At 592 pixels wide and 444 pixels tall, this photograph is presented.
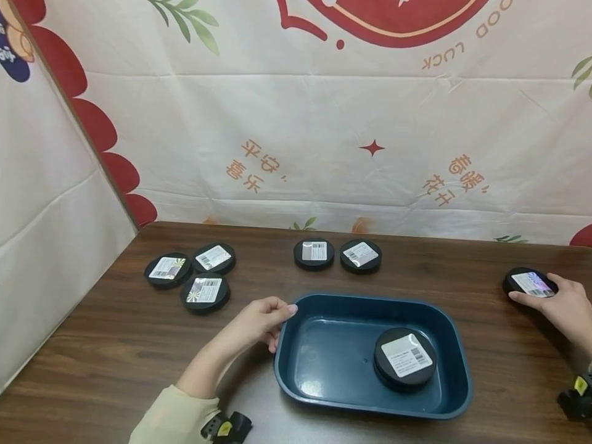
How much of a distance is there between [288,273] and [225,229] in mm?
204

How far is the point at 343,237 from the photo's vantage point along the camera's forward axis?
62.2 cm

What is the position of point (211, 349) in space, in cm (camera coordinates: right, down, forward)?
(-10.0, 17.0, 36.0)

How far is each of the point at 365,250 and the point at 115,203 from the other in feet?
1.667

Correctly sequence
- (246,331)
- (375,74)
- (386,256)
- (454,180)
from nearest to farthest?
(246,331) < (375,74) < (454,180) < (386,256)

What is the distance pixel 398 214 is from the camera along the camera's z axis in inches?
23.40

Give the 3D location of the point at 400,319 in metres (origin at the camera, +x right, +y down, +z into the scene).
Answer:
(0.175, 0.181, 0.480)

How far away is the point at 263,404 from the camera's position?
0.393 meters

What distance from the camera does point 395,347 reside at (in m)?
0.397

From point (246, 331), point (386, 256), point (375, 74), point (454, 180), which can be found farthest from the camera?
point (386, 256)

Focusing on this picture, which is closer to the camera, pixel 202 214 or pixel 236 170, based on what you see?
pixel 236 170

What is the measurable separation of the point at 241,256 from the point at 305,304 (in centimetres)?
17.4

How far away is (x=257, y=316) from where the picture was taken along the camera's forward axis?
0.395 metres

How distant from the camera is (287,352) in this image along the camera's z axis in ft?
1.462

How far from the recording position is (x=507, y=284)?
49.0 cm

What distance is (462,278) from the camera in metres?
0.529

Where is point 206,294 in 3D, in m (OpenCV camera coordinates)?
(-0.154, 0.140, 0.521)

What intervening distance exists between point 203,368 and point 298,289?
23.3cm

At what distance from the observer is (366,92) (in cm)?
44.8

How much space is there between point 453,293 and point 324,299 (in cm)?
23.3

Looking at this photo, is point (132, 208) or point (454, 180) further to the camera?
point (132, 208)

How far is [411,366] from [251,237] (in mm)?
410

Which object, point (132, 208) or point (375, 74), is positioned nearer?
point (375, 74)
